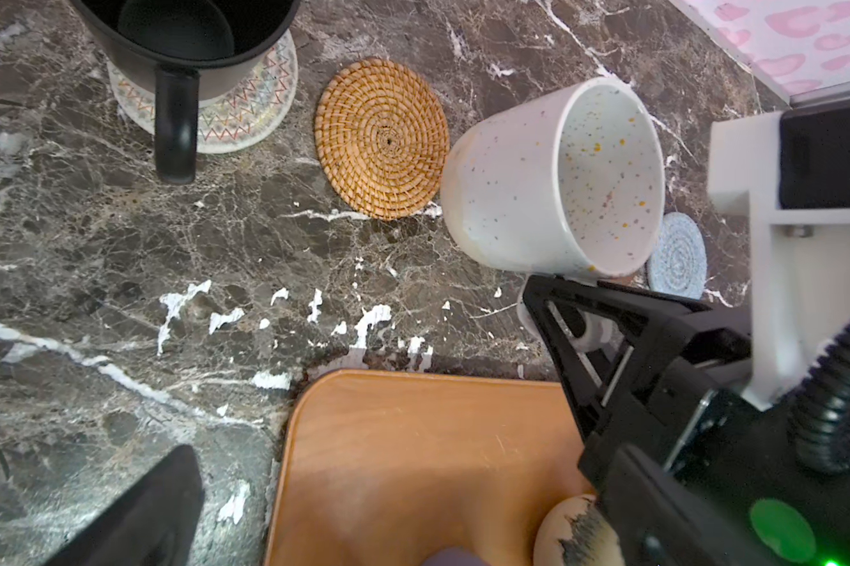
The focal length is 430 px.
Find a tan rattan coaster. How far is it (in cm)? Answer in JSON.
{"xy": [381, 122], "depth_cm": 30.5}
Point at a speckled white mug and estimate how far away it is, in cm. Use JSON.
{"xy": [581, 149], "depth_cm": 25.5}
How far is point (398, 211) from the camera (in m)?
0.311
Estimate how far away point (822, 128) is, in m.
0.132
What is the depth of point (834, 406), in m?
0.106
